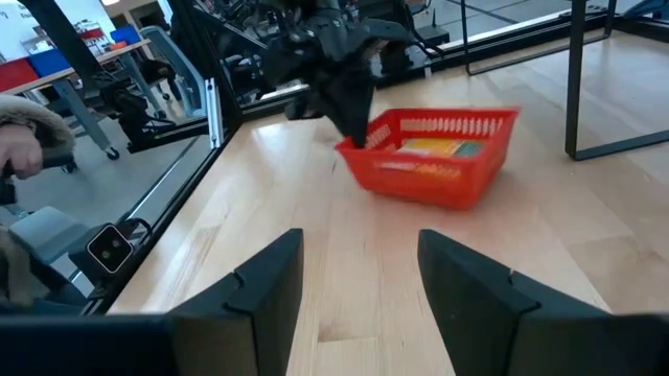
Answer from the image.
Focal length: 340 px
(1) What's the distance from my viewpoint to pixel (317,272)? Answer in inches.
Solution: 12 in
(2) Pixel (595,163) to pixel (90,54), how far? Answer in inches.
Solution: 34 in
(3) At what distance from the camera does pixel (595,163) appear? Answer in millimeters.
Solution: 312 mm
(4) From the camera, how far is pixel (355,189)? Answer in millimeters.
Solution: 392 mm
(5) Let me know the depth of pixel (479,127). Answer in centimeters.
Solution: 36 cm
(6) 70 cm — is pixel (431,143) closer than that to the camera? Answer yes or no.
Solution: yes
